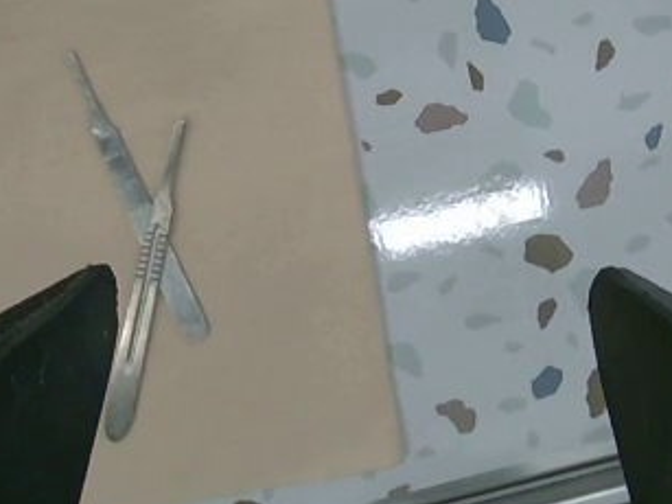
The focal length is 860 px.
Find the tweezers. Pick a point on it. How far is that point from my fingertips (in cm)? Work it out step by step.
Where the fingertips would meet: at (352, 290), depth ≈ 14.9 cm
Tweezers: at (132, 371), depth ≈ 35.3 cm
Ahead = object depth − fingertip depth = 35.3 − 14.9 = 20.4 cm
Right of the fingertips ≈ -9.3 cm
Down from the fingertips ≈ 5.8 cm
Distance = √(ahead² + right² + down²) = √(20.4² + (-9.3)² + 5.8²) = 23.2 cm
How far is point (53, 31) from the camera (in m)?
0.329
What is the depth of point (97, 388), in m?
0.139
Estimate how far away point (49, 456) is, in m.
0.117
